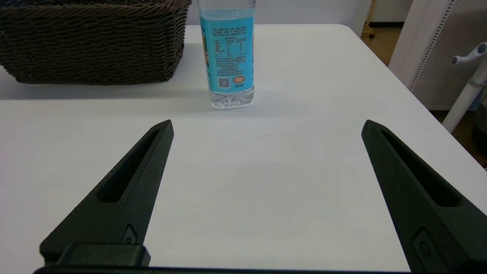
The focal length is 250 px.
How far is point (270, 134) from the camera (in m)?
0.257
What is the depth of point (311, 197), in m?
0.193
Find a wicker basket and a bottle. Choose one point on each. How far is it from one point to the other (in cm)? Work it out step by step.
Wicker basket: at (91, 42), depth ≈ 29.7 cm
Bottle: at (228, 57), depth ≈ 25.2 cm
Difference across the image ≈ 17.3 cm
Depth difference = 29.7 − 25.2 = 4.5 cm
Distance = √(difference across the image² + depth difference²) = √(17.3² + 4.5²) = 17.9 cm
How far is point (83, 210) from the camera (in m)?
0.074
